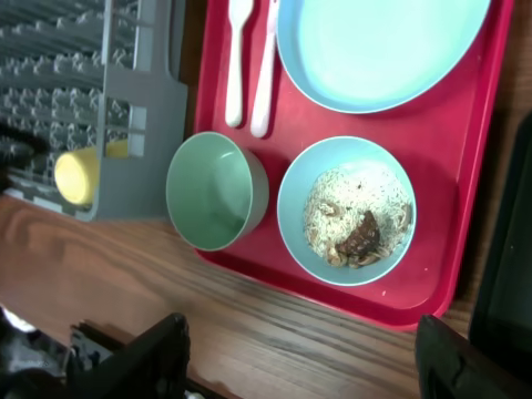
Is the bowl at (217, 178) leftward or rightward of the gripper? Left.
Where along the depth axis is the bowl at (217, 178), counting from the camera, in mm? Around 406 millimeters.
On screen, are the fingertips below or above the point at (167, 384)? Above.
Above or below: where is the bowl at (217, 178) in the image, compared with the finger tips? Above.
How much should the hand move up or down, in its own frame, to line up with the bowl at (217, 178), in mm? Down by 78 millimeters.
